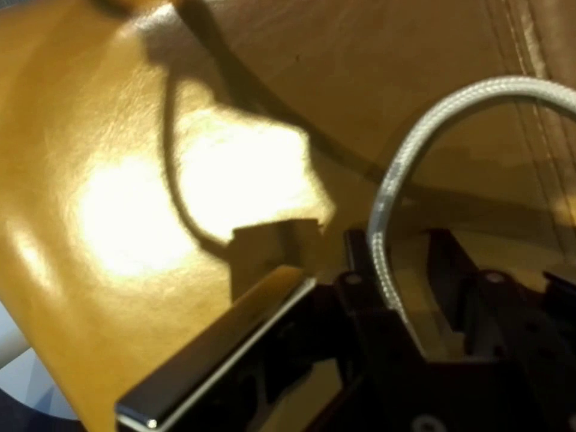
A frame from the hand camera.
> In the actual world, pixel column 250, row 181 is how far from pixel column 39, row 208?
Somewhere around 8.4 cm.
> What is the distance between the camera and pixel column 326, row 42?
The camera is 15.1 cm from pixel column 326, row 42.
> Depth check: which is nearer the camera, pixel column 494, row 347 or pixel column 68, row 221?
The nearer one is pixel column 494, row 347.
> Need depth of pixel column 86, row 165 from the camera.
I'd say 17.5 cm.
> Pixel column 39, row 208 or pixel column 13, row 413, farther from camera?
Pixel column 13, row 413 is further away.
